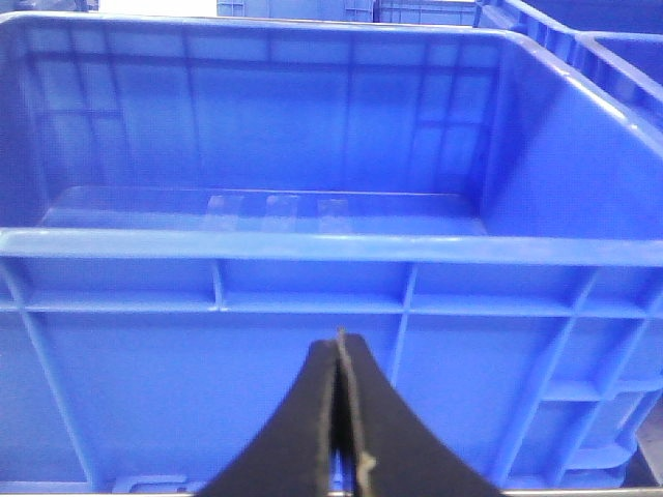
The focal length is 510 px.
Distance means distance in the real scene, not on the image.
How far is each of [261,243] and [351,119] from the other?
0.305 metres

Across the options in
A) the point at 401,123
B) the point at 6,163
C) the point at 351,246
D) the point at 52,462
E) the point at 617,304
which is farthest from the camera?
the point at 401,123

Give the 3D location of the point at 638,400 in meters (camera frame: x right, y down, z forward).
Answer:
(0.136, 0.073, 0.230)

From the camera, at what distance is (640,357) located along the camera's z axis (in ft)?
0.685

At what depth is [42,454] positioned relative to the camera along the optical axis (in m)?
0.227

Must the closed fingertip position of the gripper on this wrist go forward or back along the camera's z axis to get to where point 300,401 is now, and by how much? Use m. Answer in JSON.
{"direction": "back", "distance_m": 0.031}

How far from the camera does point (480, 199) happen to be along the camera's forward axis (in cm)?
46.5

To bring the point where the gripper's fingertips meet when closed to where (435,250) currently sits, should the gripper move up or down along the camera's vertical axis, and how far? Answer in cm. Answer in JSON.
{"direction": "up", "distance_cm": 2.8}

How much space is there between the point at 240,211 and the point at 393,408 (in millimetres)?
393

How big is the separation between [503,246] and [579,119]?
182 millimetres

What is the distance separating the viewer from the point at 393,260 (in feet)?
0.544

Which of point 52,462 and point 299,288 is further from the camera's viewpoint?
point 52,462

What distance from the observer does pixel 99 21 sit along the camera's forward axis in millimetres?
400

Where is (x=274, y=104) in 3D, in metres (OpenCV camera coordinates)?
(-0.053, -0.116, 0.440)

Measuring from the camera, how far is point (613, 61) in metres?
0.365

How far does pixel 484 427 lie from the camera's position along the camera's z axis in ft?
0.766

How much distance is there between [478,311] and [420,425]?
112 mm

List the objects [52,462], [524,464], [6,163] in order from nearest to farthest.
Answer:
[52,462] < [524,464] < [6,163]

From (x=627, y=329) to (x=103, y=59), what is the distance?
1.358 feet

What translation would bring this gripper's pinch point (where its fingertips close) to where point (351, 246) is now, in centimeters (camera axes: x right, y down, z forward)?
(0.5, -2.9, 5.0)

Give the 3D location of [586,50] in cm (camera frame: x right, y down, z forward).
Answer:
(19.3, -14.4, 39.3)

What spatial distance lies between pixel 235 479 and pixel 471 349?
0.502 feet

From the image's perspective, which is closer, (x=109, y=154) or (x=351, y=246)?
(x=351, y=246)

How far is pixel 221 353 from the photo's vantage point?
20.0 cm

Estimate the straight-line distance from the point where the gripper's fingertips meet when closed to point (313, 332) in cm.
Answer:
7.8

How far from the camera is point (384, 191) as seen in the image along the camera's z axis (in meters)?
0.491

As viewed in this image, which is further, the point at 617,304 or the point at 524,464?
the point at 524,464
